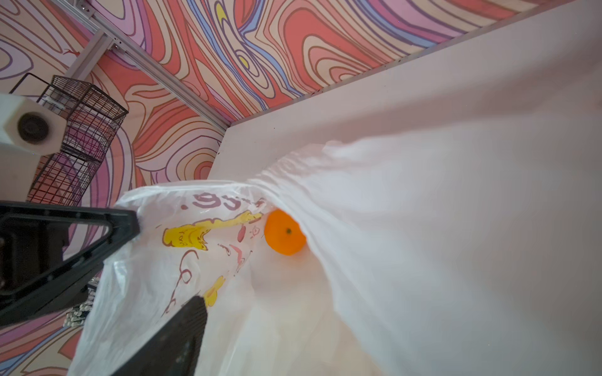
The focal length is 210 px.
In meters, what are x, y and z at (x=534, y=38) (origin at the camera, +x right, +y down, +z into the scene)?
(0.321, -0.183, 0.277)

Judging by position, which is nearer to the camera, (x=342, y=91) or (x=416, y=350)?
(x=416, y=350)

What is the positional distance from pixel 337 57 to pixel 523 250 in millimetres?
431

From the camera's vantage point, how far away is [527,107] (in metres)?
0.25

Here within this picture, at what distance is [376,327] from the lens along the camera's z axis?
9.45 inches

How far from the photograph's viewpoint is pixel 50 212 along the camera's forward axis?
13.4 centimetres

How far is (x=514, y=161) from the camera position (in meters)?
0.24

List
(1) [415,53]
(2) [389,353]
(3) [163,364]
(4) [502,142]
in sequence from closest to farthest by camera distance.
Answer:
1. (3) [163,364]
2. (2) [389,353]
3. (4) [502,142]
4. (1) [415,53]

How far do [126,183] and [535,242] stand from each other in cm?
79.3

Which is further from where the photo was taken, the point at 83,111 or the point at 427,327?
the point at 83,111

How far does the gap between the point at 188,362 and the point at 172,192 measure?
109mm

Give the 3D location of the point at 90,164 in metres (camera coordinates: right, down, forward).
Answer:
(-0.499, -0.055, 0.523)

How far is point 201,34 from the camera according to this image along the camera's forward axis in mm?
511

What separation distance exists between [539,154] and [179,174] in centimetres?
78.5

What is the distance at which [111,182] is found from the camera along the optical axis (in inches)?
22.20

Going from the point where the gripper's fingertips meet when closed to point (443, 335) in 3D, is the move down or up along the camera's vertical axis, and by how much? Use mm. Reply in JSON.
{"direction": "down", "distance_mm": 89}

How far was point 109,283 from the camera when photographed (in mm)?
146

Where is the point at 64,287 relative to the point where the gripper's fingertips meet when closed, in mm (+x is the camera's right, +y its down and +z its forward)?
(-143, 8, 37)

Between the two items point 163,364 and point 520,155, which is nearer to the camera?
point 163,364

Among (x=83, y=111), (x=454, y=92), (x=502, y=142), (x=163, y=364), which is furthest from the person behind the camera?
(x=83, y=111)

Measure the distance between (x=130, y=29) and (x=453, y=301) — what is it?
834 mm

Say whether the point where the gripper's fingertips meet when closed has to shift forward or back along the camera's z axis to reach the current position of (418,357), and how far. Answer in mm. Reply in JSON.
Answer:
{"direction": "back", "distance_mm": 25}

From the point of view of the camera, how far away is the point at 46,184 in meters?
0.47

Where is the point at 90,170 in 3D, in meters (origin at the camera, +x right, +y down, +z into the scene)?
(-0.499, -0.040, 0.524)

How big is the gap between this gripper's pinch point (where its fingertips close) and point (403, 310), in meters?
0.20

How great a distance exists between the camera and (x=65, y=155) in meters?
0.49

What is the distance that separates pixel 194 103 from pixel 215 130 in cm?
10.8
